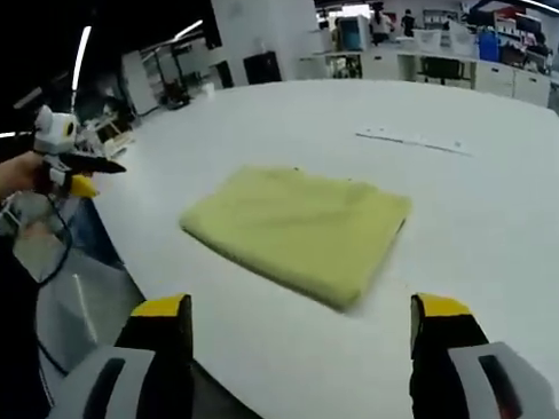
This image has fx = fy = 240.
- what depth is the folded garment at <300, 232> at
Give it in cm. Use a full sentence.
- From where the picture was taken, the folded garment at <300, 232> is about 35.8 cm away.
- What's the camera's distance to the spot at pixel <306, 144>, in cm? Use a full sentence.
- The camera sees the spot at pixel <306, 144> at a depth of 59.0 cm.
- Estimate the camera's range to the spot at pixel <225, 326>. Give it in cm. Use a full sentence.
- The range from the camera to the spot at pixel <225, 326> is 27.6 cm.
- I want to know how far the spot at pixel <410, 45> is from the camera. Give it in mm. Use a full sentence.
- From the viewpoint of this photo, the spot at pixel <410, 45> is 1851 mm away.
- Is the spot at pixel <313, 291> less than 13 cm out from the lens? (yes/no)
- no
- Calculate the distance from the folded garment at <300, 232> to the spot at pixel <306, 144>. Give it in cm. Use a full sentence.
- Measured point to point, the folded garment at <300, 232> and the spot at pixel <306, 144> are 30.5 cm apart.
